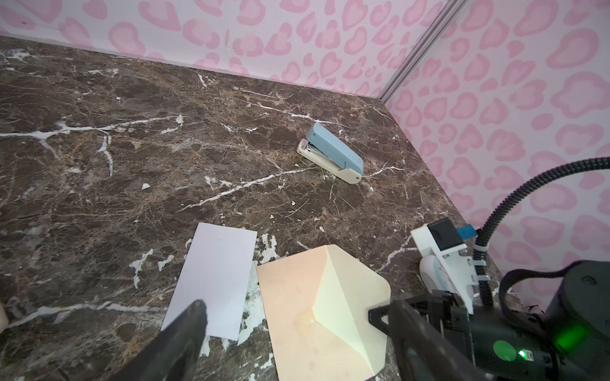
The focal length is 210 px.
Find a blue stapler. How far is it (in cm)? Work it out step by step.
Location: (320, 147)
Opposite edges: (306, 135), (361, 178)
Size in the image = sqrt((361 - 306)^2 + (178 - 135)^2) = 70 px
Physical size ≈ 14.7 cm
Distance = focal length * physical size / size in the image = 210 * 14.7 / 70 = 44.1 cm
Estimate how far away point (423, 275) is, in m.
0.41
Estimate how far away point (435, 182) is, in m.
0.65
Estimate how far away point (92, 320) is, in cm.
21.8
